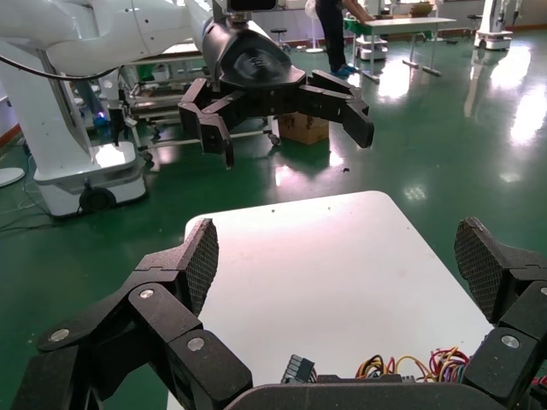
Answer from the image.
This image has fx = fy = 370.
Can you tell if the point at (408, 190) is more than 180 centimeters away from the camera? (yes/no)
yes
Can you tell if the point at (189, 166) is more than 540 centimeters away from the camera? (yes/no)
no
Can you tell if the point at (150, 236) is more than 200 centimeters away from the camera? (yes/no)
yes
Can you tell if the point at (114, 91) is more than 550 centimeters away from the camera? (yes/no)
no
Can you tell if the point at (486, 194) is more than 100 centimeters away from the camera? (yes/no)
yes
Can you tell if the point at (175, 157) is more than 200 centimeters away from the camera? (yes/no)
yes
